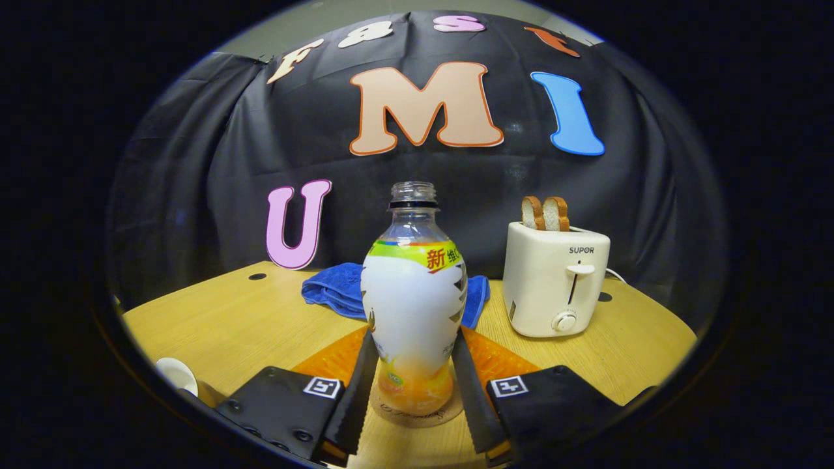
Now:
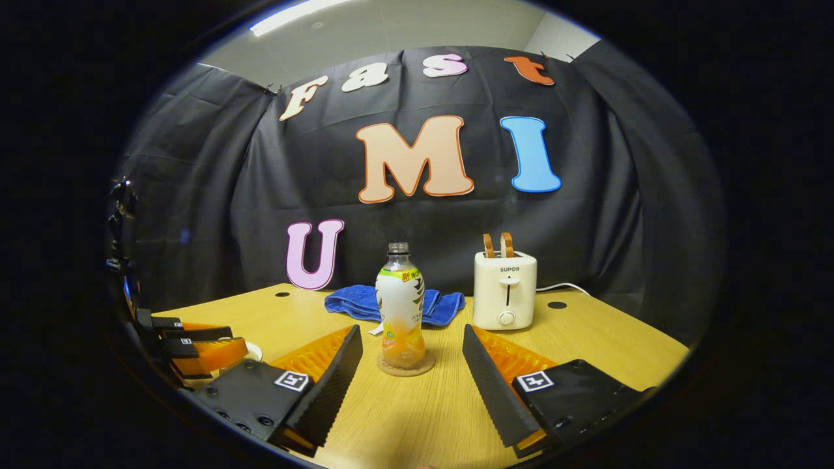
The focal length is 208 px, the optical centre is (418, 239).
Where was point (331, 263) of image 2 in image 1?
[315, 234]
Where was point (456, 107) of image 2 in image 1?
[476, 56]
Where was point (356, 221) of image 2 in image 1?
[347, 180]
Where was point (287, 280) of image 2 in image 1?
[266, 257]
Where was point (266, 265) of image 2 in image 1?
[244, 240]
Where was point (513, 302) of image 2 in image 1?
[576, 299]
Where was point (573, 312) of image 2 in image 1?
[621, 307]
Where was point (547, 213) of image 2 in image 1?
[590, 181]
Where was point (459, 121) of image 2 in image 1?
[481, 68]
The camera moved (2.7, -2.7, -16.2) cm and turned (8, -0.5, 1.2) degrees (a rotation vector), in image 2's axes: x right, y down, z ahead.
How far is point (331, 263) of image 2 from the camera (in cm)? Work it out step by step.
Match in image 1: (315, 234)
Lens distortion: too large to triangulate
Depth by eye ≈ 69.9 cm
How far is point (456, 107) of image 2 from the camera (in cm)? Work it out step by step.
Match in image 1: (476, 56)
Lens distortion: too large to triangulate
Depth by eye ≈ 57.0 cm
